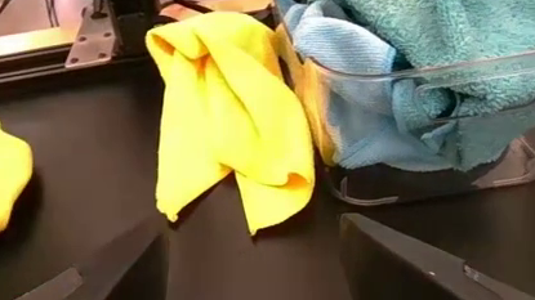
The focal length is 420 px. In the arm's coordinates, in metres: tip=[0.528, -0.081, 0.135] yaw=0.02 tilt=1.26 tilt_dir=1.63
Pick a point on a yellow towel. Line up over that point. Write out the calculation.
Yellow towel: at (235, 113)
Going straight down, the gripper lands: below the image
Gap right in the image ≈ -0.009 m
Gap up in the image ≈ 0.209 m
Image right, in the arm's axes = (cos(yaw), sin(yaw)) = (cos(0.02), sin(0.02)) = (1.000, 0.020)
Image up, in the arm's axes = (-sin(yaw), cos(yaw)) = (-0.020, 1.000)
Move = gap right × image right + gap up × image up = -0.009 × (1.000, 0.020) + 0.209 × (-0.020, 1.000) = (-0.013, 0.209) m
New position = tip + move = (0.528, -0.081) + (-0.013, 0.209) = (0.515, 0.128) m
Length of the move = √((-0.013)² + 0.209²) = 0.209 m
Lined up to begin with (within 0.02 m)? 0.209 ≥ 0.02, so no
